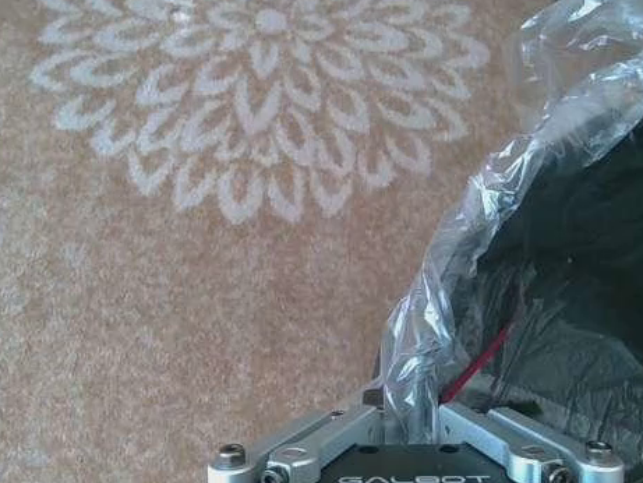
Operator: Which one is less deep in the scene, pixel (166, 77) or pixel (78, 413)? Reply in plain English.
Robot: That's pixel (78, 413).
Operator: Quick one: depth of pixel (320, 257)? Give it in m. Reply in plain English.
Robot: About 0.489 m from the camera.
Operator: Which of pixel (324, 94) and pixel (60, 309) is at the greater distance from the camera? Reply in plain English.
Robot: Pixel (324, 94) is the farther one.
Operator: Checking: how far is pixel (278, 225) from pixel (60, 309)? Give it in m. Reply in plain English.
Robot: Estimated: 0.190 m.
